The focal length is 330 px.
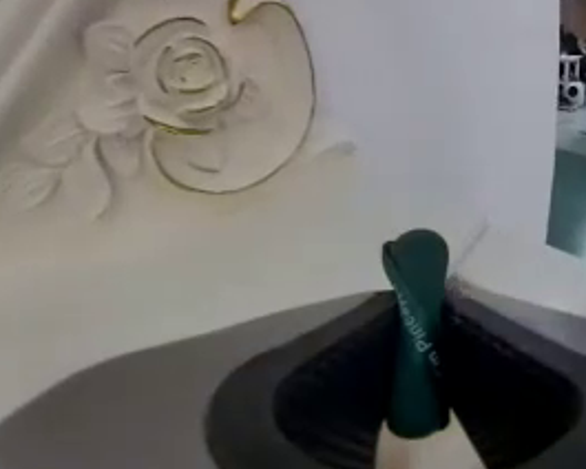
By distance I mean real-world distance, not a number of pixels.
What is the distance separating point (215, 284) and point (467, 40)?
375 millimetres

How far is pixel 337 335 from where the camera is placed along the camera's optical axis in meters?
0.09

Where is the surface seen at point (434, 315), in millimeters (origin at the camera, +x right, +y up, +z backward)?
(41, -27, -99)

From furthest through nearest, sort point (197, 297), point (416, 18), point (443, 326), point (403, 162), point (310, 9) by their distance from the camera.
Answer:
1. point (403, 162)
2. point (416, 18)
3. point (310, 9)
4. point (197, 297)
5. point (443, 326)

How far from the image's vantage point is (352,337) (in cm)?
8.6

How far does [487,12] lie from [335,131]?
29.8 centimetres

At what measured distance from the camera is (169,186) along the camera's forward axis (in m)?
0.22

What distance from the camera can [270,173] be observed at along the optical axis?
0.772 ft

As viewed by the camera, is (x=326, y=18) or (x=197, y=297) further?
(x=326, y=18)

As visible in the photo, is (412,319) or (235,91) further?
(235,91)

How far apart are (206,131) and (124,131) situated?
0.05 m

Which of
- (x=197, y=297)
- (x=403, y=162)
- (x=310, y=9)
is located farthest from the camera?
(x=403, y=162)

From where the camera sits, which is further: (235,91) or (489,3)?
(489,3)

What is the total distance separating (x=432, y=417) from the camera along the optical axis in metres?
0.10

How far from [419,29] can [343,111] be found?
0.417 feet

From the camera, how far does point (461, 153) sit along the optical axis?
1.259 feet

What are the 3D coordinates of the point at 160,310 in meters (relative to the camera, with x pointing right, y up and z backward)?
(-0.065, -0.039, -0.177)

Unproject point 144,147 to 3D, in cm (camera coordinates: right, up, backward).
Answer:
(-9.0, 4.7, -20.0)

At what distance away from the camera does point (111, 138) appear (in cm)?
19.3

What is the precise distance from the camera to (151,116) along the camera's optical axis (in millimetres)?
183

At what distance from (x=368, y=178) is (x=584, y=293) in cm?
20.0

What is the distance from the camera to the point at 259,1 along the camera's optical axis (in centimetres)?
18.1

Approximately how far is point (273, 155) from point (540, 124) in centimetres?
53.4
